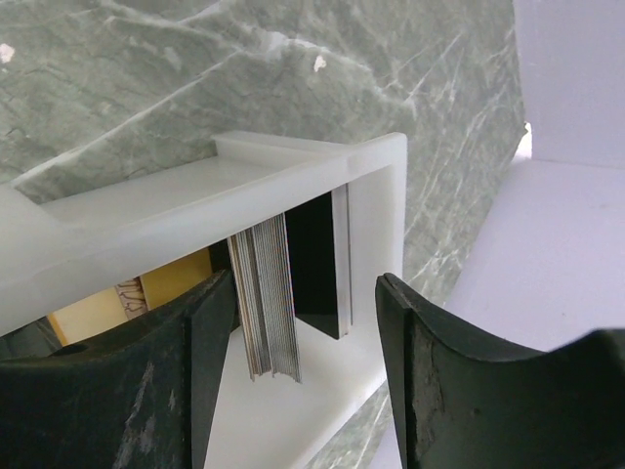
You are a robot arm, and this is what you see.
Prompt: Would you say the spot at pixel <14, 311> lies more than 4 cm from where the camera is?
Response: Yes.

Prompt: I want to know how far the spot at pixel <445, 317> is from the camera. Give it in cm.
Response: Roughly 9 cm.

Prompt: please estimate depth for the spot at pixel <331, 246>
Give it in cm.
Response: Roughly 16 cm.

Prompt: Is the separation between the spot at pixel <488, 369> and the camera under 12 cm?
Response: Yes.

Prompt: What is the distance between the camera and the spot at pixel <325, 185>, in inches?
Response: Roughly 5 in.

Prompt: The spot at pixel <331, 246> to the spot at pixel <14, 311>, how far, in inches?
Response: Roughly 4 in.

